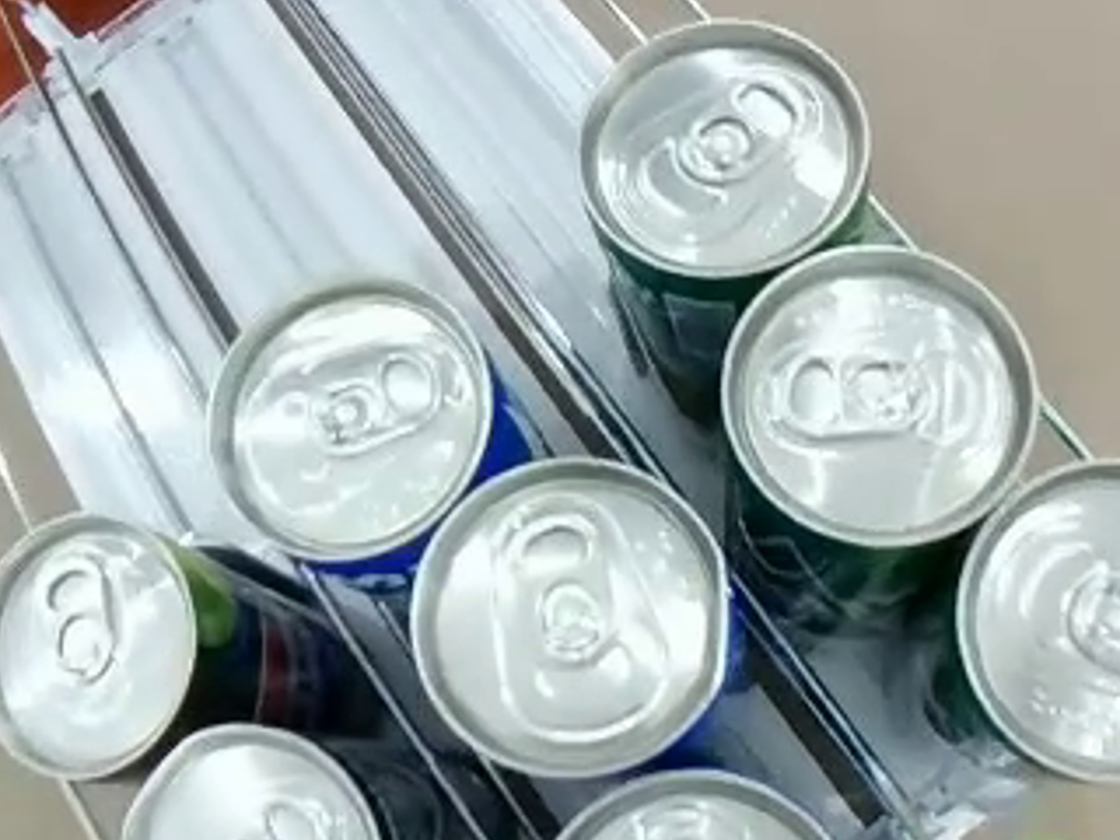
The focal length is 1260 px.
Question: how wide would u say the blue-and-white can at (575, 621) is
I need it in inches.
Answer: 2.0 inches

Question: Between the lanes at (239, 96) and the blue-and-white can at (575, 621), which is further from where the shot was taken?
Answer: the lanes

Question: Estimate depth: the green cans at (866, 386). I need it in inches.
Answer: 8.0 inches

